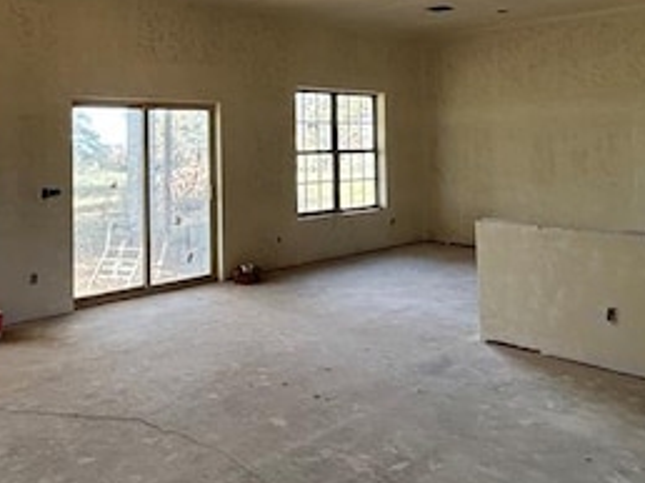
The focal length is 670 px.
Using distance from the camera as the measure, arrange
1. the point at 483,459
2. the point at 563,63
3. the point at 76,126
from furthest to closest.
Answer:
1. the point at 563,63
2. the point at 76,126
3. the point at 483,459

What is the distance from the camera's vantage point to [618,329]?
15.2 ft

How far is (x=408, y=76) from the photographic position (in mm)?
9533

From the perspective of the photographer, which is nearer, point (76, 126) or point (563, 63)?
point (76, 126)

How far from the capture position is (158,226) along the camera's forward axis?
668 centimetres

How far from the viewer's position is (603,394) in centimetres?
431

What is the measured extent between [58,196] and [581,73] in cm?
635

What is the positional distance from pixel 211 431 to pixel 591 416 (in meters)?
2.04

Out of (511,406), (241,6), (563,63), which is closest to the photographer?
(511,406)

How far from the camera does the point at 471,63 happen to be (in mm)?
9311

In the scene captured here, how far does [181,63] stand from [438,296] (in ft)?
11.2

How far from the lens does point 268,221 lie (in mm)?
7763

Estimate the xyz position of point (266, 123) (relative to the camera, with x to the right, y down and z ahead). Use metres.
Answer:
(-0.66, -1.38, 7.57)

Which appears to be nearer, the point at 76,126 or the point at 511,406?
the point at 511,406

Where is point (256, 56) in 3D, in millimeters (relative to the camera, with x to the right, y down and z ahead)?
(-764, -2125, 7340)

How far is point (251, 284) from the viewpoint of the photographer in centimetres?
712

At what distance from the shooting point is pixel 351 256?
875 cm

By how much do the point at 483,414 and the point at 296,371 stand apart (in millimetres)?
1203

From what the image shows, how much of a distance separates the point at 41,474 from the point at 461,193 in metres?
7.48

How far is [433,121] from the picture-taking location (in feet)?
32.2

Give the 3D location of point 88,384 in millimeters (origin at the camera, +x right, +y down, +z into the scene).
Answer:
(-1470, 852, 4256)

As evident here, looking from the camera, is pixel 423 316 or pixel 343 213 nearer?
pixel 423 316

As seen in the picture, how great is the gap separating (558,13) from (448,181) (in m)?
2.73
